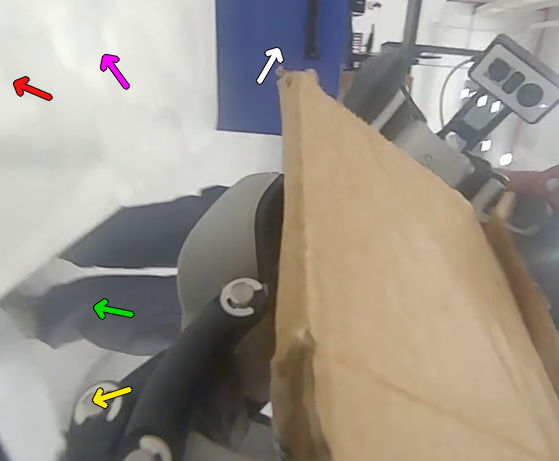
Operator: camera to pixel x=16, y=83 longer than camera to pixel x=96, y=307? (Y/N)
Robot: N
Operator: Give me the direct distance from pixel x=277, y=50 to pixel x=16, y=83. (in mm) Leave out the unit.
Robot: 443
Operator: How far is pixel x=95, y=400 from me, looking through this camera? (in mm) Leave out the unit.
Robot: 72
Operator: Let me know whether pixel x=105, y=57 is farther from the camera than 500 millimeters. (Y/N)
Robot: N
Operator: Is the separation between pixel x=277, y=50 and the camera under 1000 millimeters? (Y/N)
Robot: Y
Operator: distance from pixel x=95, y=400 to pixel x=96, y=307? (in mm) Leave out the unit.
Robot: 976
